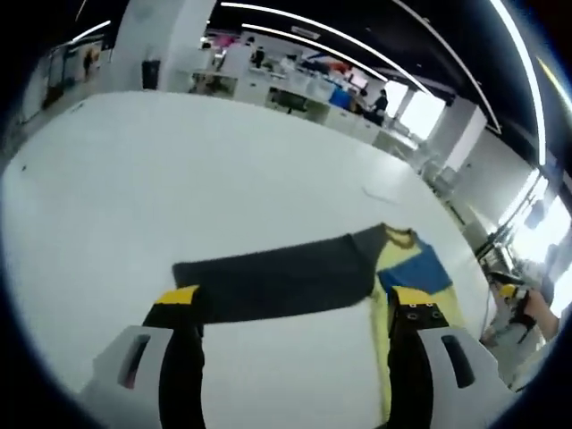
Q1. How much distance separates the camera from the surface at <300, 105>? Use a full sentence.
A1. From the lens, the surface at <300, 105> is about 299.8 cm away.

Q2. I'd like the distance from the camera to the surface at <223, 115>. Use a full sentence.
A2. From the lens, the surface at <223, 115> is about 65.0 cm away.

Q3. How distant is the surface at <300, 105> from the surface at <392, 172>? Use a full sentence.
A3. Between the surface at <392, 172> and the surface at <300, 105>, the distance is 272.0 cm.

